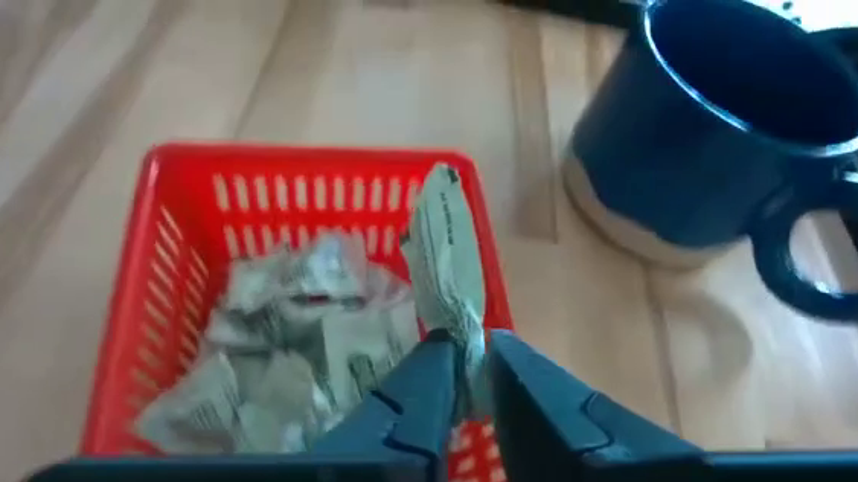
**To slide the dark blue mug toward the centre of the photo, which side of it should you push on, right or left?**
right

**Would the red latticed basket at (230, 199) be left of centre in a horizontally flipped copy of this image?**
no

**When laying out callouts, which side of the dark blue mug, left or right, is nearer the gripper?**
left

